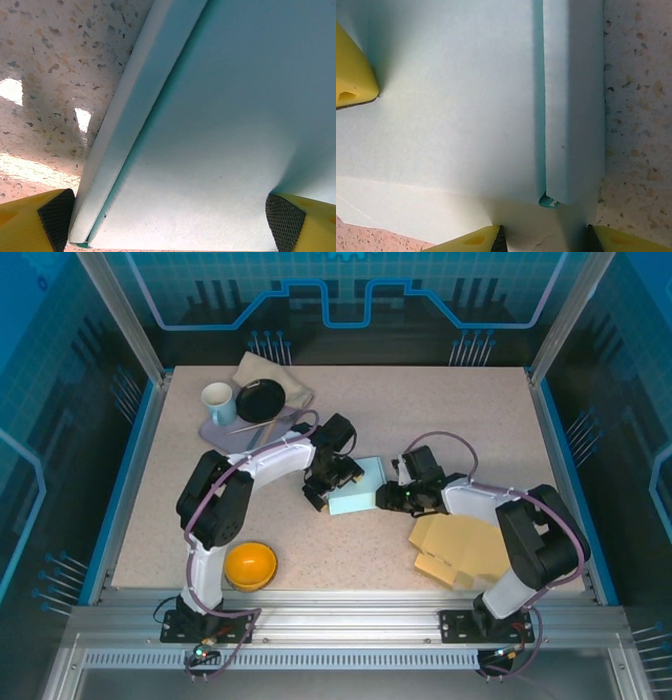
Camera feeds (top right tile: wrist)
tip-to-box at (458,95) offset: Left 2.7 cm, then up 4.8 cm, then forward 1.1 cm
